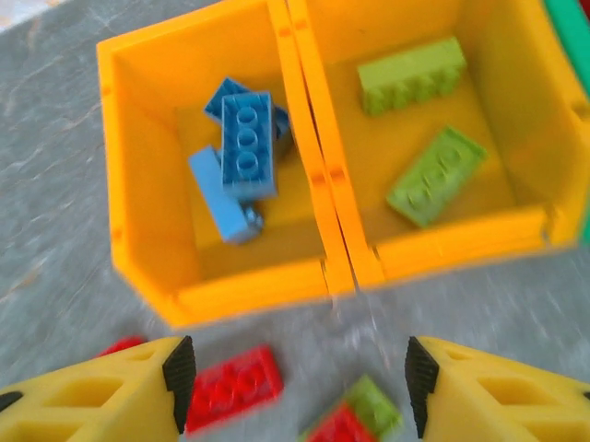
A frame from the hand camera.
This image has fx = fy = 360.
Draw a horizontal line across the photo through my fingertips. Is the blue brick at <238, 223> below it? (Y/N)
N.
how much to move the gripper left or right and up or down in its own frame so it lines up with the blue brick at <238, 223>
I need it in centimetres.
Aligning the claw with the blue brick at <238, 223> in the gripper's frame takes 3.9 centimetres left and 3.1 centimetres down.
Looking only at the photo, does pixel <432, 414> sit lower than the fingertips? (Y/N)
Y.
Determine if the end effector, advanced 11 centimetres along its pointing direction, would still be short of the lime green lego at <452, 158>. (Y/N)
Y.
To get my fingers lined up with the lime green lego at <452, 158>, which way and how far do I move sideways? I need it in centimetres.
The off-center distance of the lime green lego at <452, 158> from the gripper centerline is 9.8 centimetres right.
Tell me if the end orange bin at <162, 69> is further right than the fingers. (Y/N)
N.
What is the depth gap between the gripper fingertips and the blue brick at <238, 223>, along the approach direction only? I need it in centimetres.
The approach-axis offset between the TCP and the blue brick at <238, 223> is 13.7 centimetres.
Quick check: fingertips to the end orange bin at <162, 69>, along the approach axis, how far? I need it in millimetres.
In the pointing direction, the distance still to close between the jaws and the end orange bin at <162, 69> is 185 millimetres.
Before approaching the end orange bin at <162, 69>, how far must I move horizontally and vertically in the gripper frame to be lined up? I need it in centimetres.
The in-plane displacement from the gripper axis to the end orange bin at <162, 69> amounts to 9.0 centimetres left and 5.7 centimetres up.
